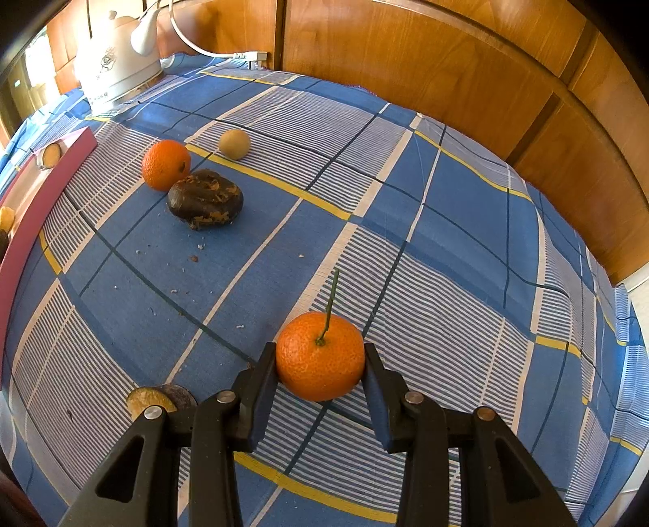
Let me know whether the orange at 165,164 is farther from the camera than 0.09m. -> Yep.
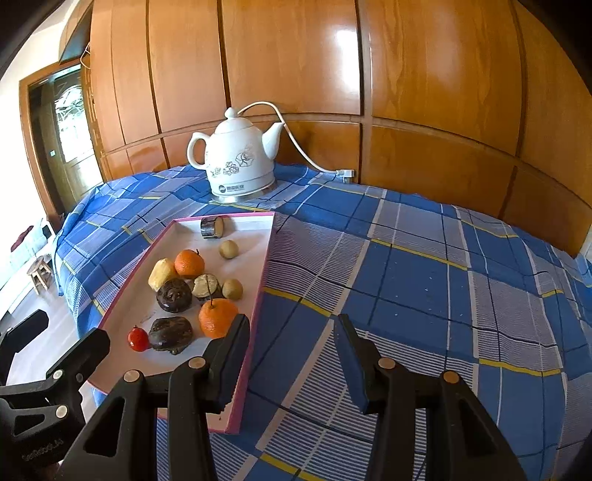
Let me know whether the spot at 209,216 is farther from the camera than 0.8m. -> Nope.
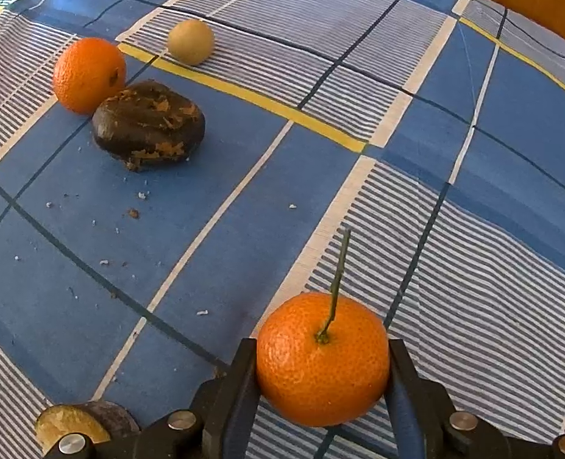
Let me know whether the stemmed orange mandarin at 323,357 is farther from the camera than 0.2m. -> Nope.
